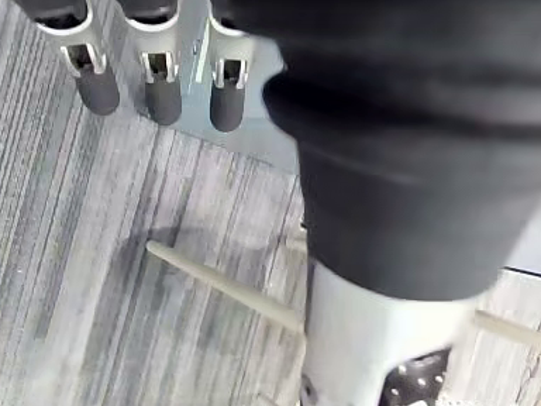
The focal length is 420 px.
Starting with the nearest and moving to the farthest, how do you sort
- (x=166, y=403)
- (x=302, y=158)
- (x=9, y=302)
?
(x=302, y=158) < (x=9, y=302) < (x=166, y=403)

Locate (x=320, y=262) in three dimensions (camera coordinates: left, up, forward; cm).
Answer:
(-0.9, -1.2, 8.3)

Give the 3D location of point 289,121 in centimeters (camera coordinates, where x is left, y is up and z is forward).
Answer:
(-0.3, 1.3, 6.9)

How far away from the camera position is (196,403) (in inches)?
34.23

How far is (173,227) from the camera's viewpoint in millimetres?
765

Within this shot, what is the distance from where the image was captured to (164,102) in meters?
0.154

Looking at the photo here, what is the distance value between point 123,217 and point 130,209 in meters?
0.019

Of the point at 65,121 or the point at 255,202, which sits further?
the point at 255,202

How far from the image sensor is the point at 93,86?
0.452 ft

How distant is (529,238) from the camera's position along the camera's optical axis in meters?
0.788

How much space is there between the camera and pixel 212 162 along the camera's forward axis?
0.804 meters

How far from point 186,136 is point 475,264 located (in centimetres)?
71.9

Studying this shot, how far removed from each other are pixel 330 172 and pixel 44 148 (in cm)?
61.3

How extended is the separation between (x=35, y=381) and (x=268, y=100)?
2.383ft

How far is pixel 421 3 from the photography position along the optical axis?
5.1 cm

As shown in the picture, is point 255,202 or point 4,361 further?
point 255,202

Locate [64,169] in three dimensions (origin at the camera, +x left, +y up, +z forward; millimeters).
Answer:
(310, 49, 603)

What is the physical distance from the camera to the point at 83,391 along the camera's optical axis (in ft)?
2.252

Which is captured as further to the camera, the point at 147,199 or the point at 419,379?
the point at 147,199

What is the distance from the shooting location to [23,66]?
53.8 cm

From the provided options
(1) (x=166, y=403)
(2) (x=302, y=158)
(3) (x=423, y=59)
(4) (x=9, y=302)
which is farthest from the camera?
(1) (x=166, y=403)

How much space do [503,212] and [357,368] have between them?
43mm

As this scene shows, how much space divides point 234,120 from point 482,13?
126mm
